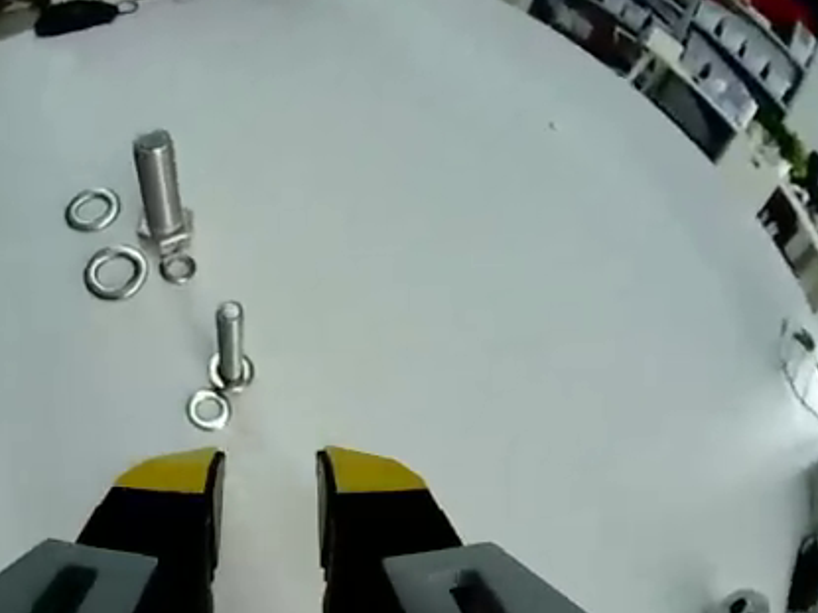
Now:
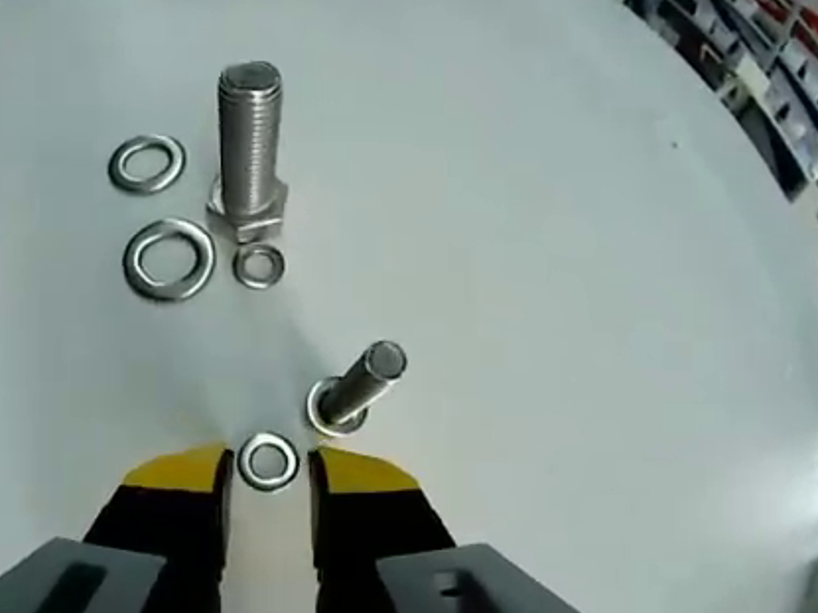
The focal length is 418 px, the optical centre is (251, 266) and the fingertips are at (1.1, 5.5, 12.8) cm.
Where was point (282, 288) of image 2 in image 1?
[197, 282]
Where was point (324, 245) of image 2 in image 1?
[233, 252]
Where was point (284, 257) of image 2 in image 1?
[195, 260]
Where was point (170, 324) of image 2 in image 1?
[121, 315]
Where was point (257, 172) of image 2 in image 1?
[167, 204]
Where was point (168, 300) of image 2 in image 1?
[117, 299]
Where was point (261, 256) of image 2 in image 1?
[179, 261]
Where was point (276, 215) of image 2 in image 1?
[186, 232]
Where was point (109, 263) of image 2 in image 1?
[72, 279]
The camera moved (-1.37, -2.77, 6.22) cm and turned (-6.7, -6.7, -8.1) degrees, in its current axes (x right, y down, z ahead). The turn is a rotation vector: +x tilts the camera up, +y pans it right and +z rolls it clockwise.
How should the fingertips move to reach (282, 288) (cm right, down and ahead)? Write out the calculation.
Match in image 1: (197, 282)
Lens distortion: small
With the camera's turn undone = (197, 282) rotated by (6.7, 6.7, 8.1) degrees = (248, 229)
Shift in y = 229 - 288 = -59 px
Pixels from centre = 229 - 266 = -37 px
Depth = (focal length * move down - pixels from centre * move ahead) / shift = (418 * (-2.77) - (-37) * 6.22) / (-59) = (-1157.86 - (-230.14)) / (-59) = -927.72 / (-59) = 15.7 cm
Right of the camera = (x - centre x) * depth / focal length = (282 - 251) * 15.7 / 418 = 1.2 cm
Down from the camera = (y - centre y) * depth / focal length = (288 - 266) * 15.7 / 418 = 0.8 cm
From the fingertips = (right, down, depth) - fingertips = (1.2, 0.8, 15.7) - (1.1, 5.5, 12.8) = (0.1, -4.7, 2.9) cm
If I closed now, would that point be between the fingertips? no
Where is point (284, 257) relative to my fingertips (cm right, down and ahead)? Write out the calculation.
Match in image 1: (195, 260)
Lens distortion: small
With the camera's turn undone = (195, 260) rotated by (6.7, 6.7, 8.1) degrees = (249, 207)
Shift in y = 207 - 257 = -50 px
Pixels from centre = 207 - 266 = -59 px
Depth = (focal length * move down - pixels from centre * move ahead) / shift = (418 * (-2.77) - (-59) * 6.22) / (-50) = (-1157.86 - (-366.98)) / (-50) = -790.88 / (-50) = 15.8 cm
Right of the camera = (x - centre x) * depth / focal length = (284 - 251) * 15.8 / 418 = 1.2 cm
Down from the camera = (y - centre y) * depth / focal length = (257 - 266) * 15.8 / 418 = -0.3 cm
From the fingertips = (right, down, depth) - fingertips = (1.2, -0.3, 15.8) - (1.1, 5.5, 12.8) = (0.1, -5.8, 3.0) cm
If I closed now, would that point be between the fingertips? no
